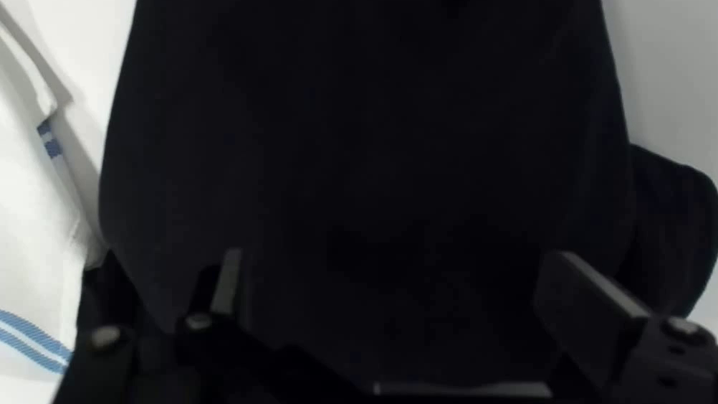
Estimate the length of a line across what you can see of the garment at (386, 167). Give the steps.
Actual size ~ 20.3 cm
Edge pixels: (103, 167), (633, 167)
Size in pixels = 633 - 103 = 530 px
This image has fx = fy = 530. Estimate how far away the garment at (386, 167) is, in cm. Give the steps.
Depth = focal length * actual size / size in pixels = 530 * 20.3 / 530 = 20.3 cm
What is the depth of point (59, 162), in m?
0.310
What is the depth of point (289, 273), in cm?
20.3
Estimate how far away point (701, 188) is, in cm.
20.4
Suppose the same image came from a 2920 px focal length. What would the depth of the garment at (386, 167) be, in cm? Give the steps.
Depth = focal length * actual size / size in pixels = 2920 * 20.3 / 530 = 111.8 cm
